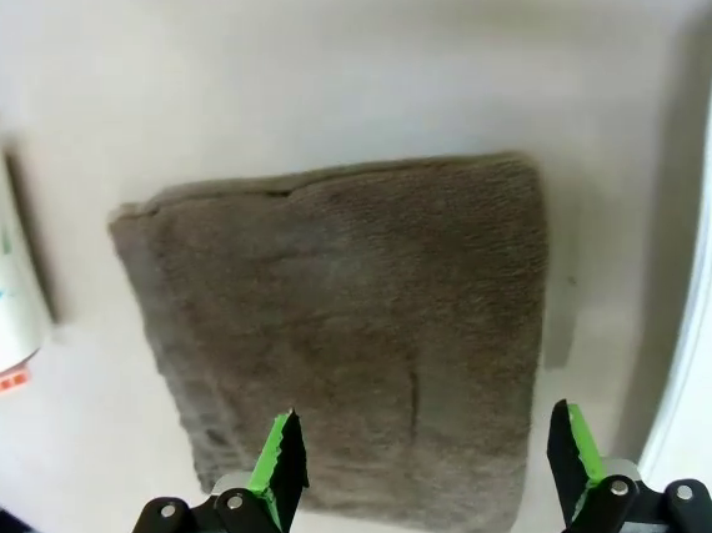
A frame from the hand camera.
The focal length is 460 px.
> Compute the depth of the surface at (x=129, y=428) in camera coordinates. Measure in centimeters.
23.5
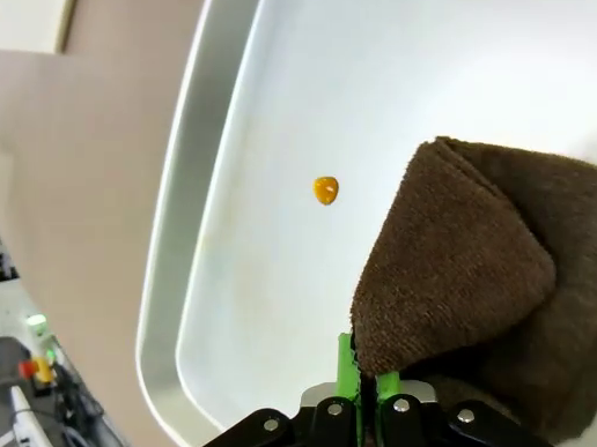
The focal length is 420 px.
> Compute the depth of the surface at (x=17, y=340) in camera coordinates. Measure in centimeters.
72.0
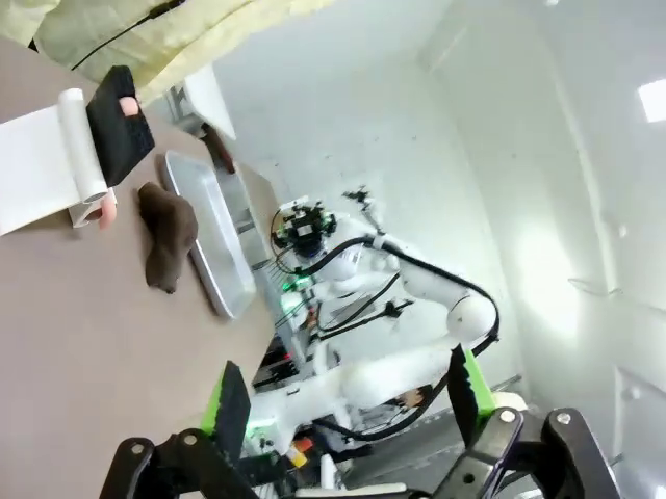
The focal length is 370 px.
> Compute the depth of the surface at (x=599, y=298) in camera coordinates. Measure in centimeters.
211.3
